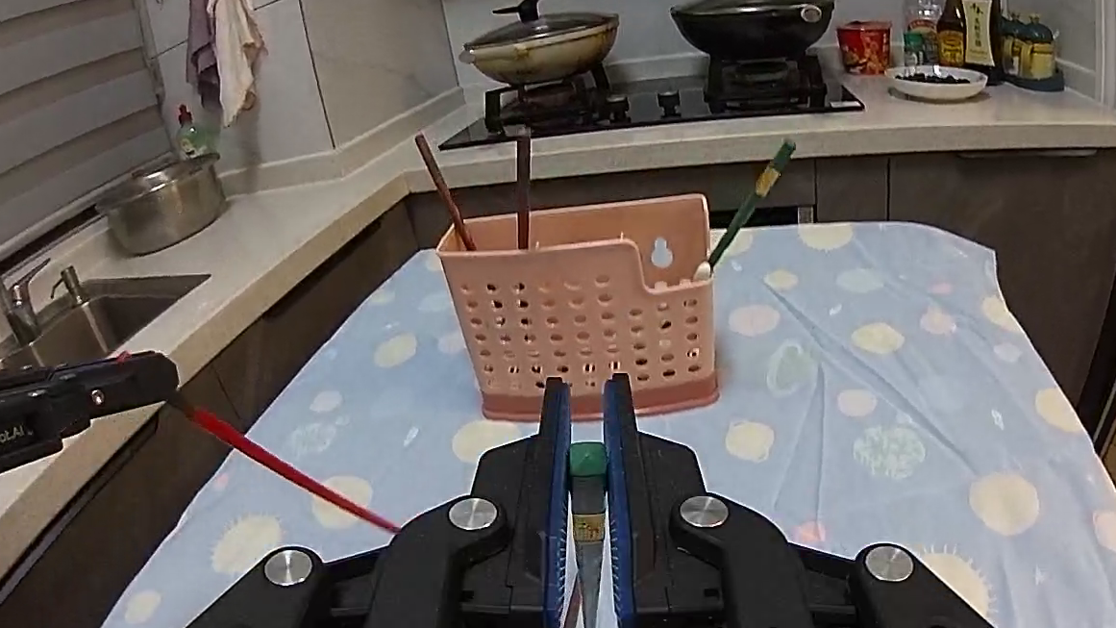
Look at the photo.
### If a bug swapped left and right in a detector, which object would it wrongly call the right one, the brown chopstick seen at column 449, row 200 or the green chopstick seen at column 785, row 153?
A: the green chopstick
B: the brown chopstick
B

### If the green chopstick seen at column 785, row 153 were spun around to face directly toward the brown chopstick seen at column 449, row 200, which side of the picture would it be facing, right or left?
A: left
B: right
A

